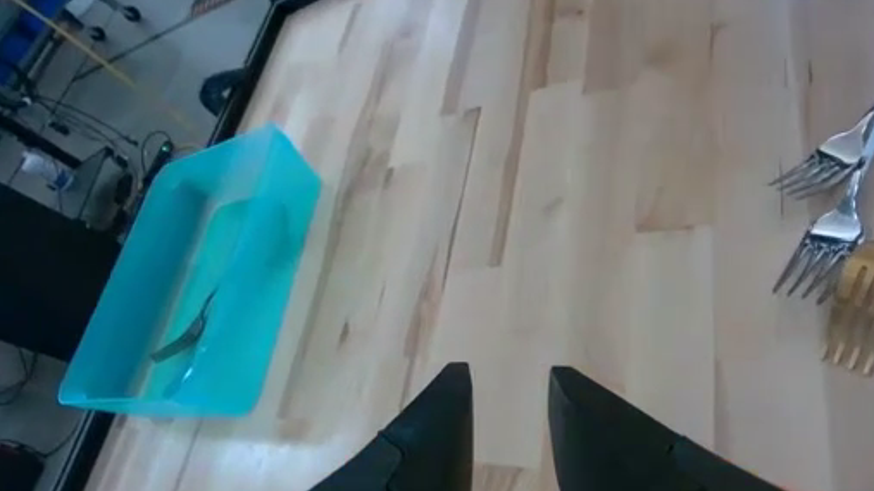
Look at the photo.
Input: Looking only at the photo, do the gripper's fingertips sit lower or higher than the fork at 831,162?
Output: The gripper's fingertips are lower in the photo.
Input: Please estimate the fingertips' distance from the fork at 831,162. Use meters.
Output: 0.272 m, roughly.
